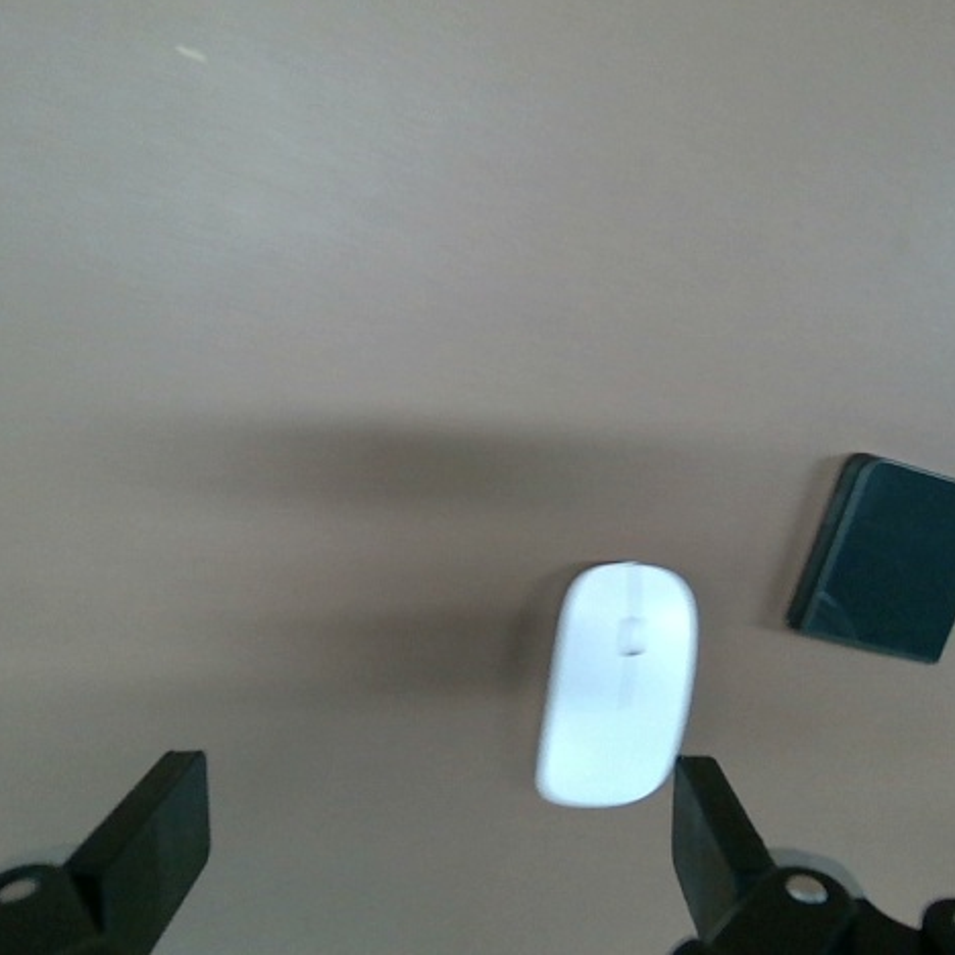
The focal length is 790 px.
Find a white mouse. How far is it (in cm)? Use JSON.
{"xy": [629, 619], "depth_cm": 32.9}
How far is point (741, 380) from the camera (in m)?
0.322
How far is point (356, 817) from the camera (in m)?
0.342
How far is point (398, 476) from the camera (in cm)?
31.0
